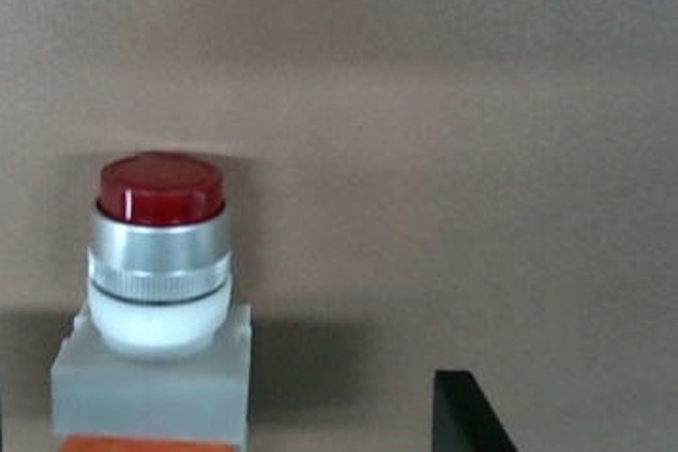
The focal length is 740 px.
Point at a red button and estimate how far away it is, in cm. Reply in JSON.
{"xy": [156, 187], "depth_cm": 13.4}
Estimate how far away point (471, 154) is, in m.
0.156
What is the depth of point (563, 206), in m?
0.160
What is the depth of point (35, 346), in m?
0.166
